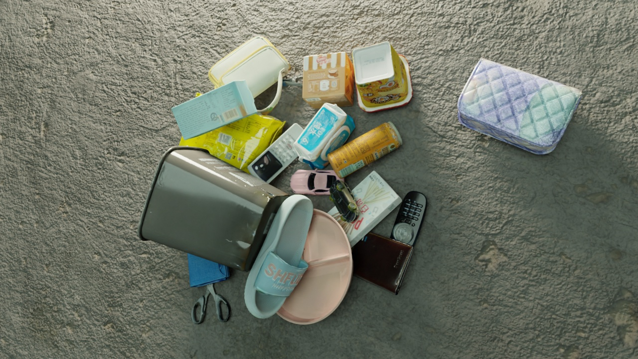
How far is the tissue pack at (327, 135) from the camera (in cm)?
95.1
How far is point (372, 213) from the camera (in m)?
0.911
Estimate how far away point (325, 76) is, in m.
0.939
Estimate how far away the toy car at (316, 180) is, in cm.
97.0
